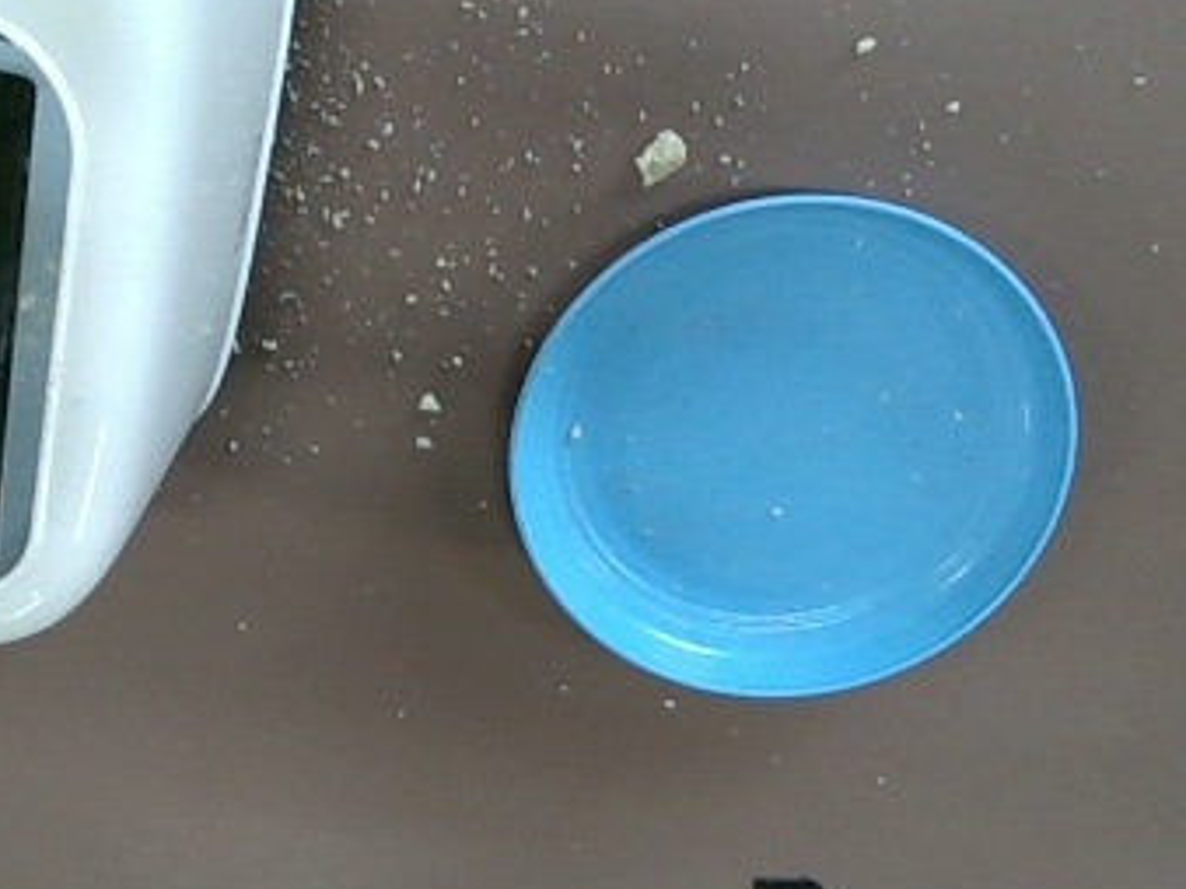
<question>Suppose the right side of the image were blacked out. Would the toaster be hidden? Format: JSON</question>
<answer>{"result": "no"}</answer>
<question>Would panning the wrist camera slightly right bring the toaster nearer the image centre? Format: JSON</question>
<answer>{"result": "no"}</answer>
<question>Suppose the image is mirrored so that its left and right trade places. Is the blue plate at pixel (799, 442) then on the left or right side? Format: JSON</question>
<answer>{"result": "left"}</answer>
